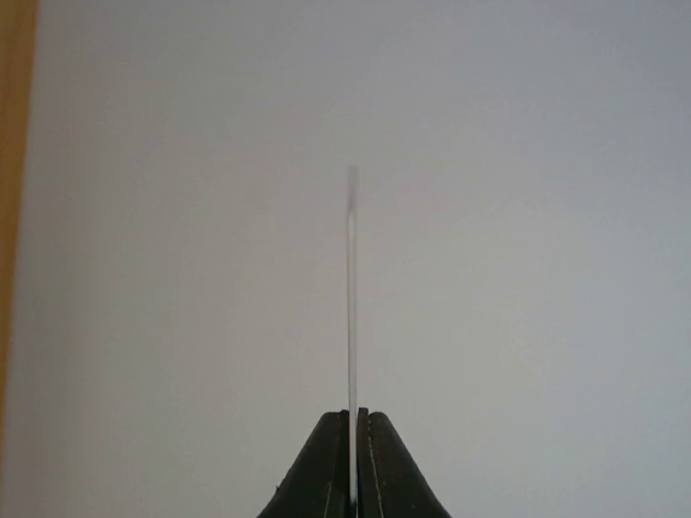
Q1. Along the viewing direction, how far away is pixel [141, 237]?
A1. 54.5 cm

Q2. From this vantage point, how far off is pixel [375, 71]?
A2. 54.8 cm

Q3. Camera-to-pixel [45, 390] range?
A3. 52.5 cm

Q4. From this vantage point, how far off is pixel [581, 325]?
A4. 49.2 cm

